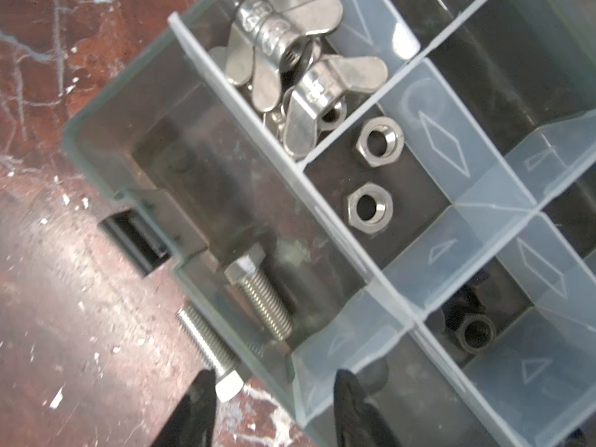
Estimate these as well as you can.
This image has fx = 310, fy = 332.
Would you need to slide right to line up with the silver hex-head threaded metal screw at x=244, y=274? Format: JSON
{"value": false}
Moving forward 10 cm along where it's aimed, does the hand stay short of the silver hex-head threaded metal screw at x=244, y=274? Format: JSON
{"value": false}
